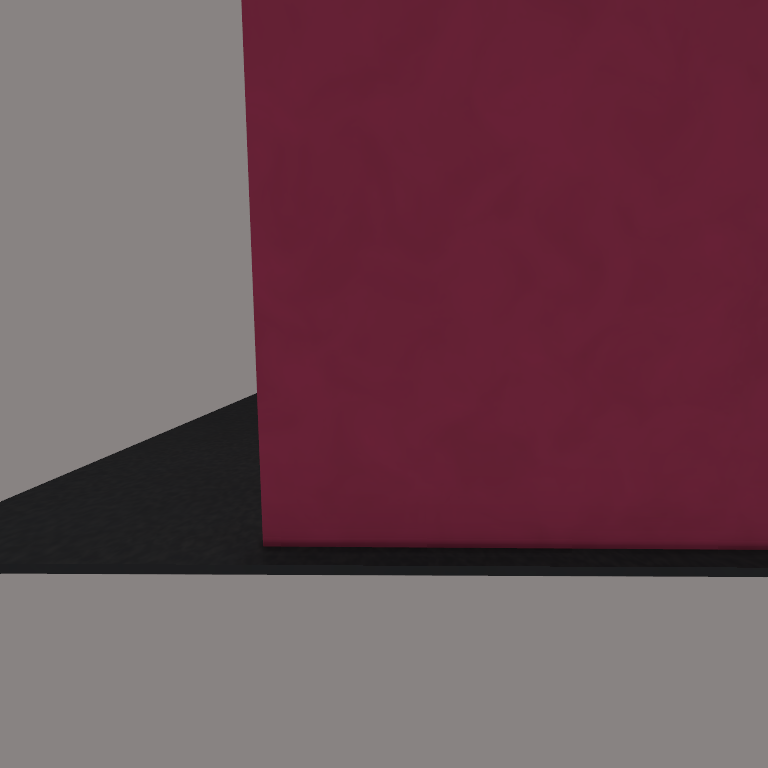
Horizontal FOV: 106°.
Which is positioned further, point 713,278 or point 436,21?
point 713,278

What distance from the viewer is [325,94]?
1.153 metres

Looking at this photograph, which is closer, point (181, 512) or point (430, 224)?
point (430, 224)

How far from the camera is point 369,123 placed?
1171 millimetres

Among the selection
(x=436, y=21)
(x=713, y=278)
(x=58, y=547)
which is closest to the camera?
(x=436, y=21)

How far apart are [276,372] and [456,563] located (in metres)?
1.209

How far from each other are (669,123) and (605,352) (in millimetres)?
951

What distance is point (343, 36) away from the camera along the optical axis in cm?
112.6

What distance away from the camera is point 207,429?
322.8 centimetres

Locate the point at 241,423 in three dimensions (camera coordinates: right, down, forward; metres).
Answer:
(-1.713, 0.475, 3.486)

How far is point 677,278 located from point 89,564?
2907mm

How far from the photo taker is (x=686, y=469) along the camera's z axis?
141.8 centimetres

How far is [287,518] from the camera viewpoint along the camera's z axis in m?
1.411

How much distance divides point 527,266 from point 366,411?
0.956 metres

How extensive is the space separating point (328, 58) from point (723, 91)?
160.2cm

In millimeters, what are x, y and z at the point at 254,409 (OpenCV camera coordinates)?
(-1871, 368, 4191)

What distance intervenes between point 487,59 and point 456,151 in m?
0.349

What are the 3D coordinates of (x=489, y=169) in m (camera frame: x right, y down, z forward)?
(0.438, -0.891, 1.205)

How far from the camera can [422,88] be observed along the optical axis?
45.55 inches

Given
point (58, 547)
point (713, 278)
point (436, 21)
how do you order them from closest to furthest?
point (436, 21) < point (713, 278) < point (58, 547)

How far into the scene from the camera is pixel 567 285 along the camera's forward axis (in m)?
1.279

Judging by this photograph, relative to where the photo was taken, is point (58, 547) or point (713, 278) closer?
point (713, 278)

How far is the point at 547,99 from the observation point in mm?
1172
